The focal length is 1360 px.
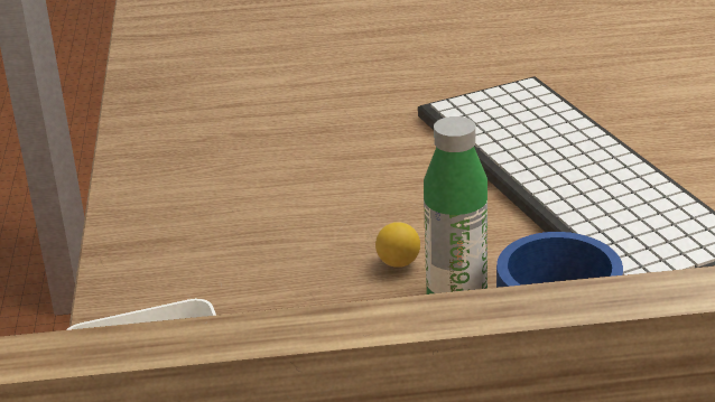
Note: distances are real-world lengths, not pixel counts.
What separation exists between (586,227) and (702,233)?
91mm

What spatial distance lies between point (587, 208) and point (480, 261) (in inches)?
5.81

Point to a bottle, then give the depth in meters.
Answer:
(455,211), 0.977 meters

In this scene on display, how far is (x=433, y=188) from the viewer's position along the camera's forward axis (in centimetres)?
97.8

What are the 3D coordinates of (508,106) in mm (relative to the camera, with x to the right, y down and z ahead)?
(141, -88, 1272)

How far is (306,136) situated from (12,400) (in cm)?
94.5

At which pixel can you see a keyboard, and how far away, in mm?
[591,180], 1150 mm

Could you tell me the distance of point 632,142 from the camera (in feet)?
4.058

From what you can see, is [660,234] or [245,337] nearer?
[245,337]

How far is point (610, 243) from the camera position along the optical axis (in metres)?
1.067

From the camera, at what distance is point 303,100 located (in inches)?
52.78

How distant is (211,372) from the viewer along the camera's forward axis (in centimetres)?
34.1

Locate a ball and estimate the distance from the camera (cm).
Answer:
(398, 244), 106.0 cm

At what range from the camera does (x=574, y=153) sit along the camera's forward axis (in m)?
1.190

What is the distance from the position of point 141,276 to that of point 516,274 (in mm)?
299

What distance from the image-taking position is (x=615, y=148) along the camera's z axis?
119.5 centimetres

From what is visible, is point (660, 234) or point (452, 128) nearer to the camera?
point (452, 128)

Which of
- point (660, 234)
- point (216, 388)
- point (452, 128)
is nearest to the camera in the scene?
point (216, 388)

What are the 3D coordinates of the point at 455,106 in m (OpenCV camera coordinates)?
(0.092, -0.089, 1.281)

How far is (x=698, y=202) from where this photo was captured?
1118 mm
